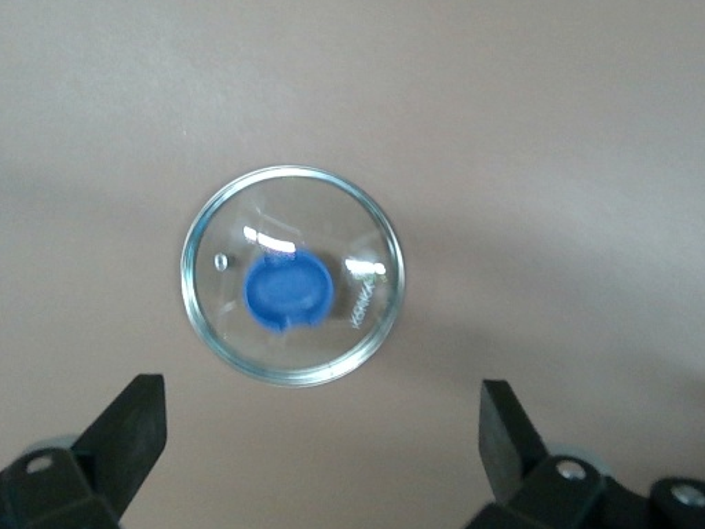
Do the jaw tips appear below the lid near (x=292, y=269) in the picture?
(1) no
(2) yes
2
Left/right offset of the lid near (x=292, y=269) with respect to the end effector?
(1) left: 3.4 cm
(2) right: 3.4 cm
1
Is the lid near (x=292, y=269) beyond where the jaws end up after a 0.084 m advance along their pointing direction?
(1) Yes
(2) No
1
